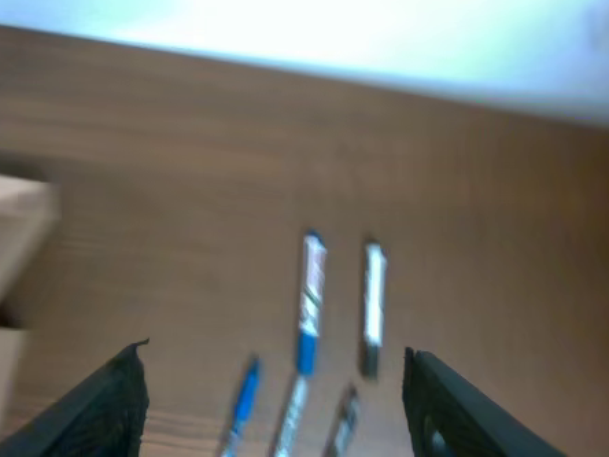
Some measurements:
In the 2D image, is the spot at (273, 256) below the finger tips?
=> No.
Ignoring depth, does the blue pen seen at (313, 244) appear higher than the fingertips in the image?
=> Yes.
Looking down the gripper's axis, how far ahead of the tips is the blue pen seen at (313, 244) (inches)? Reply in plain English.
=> I'd say 13.4 inches.
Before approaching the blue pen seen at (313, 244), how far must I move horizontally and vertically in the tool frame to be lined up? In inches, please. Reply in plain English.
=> It's 1.4 inches right and 6.2 inches down.
